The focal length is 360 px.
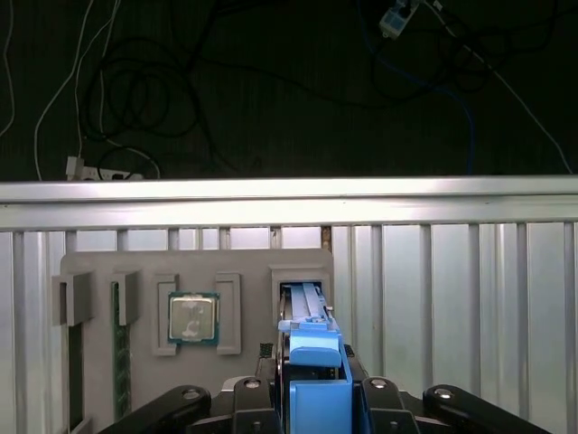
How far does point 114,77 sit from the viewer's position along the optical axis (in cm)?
111.2

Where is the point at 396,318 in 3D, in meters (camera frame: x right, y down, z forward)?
(0.086, 0.078, 0.285)

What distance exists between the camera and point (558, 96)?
1.154 meters

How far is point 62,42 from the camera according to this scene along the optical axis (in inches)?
43.79

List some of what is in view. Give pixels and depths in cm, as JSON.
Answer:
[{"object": "grey parts tray", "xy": [100, 262], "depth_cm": 26.8}, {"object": "processor", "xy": [191, 318], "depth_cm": 25.8}, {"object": "memory stick", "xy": [118, 344], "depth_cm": 25.0}, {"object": "disk", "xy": [312, 363], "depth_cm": 12.9}]

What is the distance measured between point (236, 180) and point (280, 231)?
0.053 m

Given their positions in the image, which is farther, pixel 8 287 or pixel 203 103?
pixel 203 103

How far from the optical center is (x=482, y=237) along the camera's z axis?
28.8 cm

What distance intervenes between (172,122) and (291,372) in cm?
110.9

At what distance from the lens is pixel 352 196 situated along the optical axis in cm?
28.5

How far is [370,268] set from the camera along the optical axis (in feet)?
0.935

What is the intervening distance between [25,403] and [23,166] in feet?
3.564

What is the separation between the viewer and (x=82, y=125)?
1.110m

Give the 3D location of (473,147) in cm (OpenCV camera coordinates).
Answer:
(59.7, -23.9, 114.7)

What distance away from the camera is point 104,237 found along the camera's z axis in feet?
0.908

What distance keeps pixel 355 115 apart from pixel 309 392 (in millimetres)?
1104
